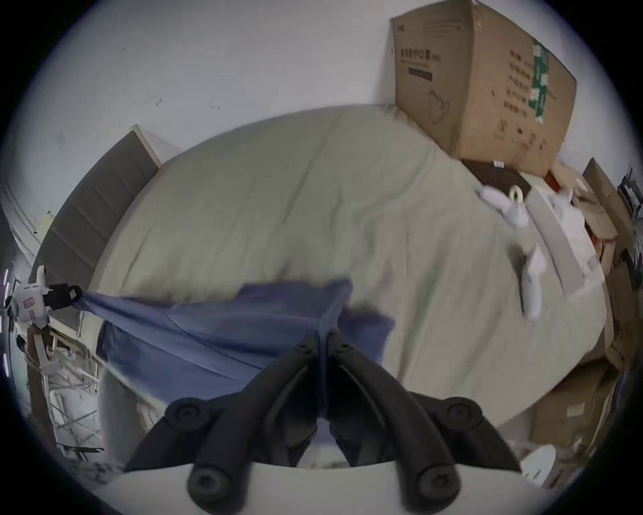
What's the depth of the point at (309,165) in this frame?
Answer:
Looks like 43 centimeters.
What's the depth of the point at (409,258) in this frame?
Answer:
Looks like 27 centimeters.
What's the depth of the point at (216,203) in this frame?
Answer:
Looks like 42 centimeters.
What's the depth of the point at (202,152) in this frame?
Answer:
Looks like 71 centimeters.
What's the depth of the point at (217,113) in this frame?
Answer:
Looks like 74 centimeters.
